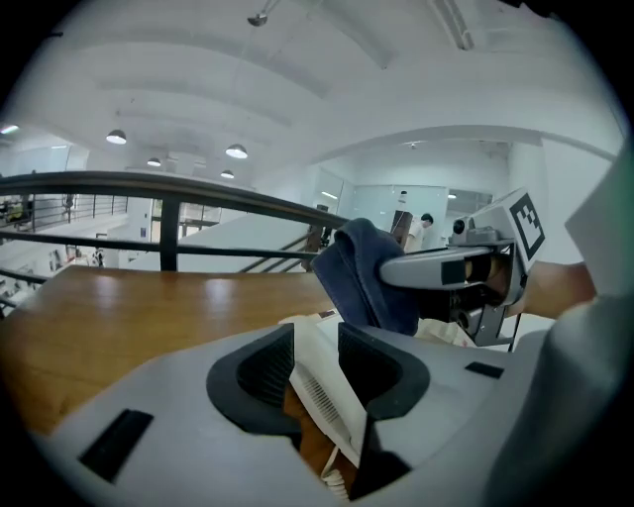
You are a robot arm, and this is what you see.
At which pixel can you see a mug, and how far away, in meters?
no mug in this image
How far into the scene is the dark railing at (x=197, y=188), counting from the camera in meters? Just the number.
0.39
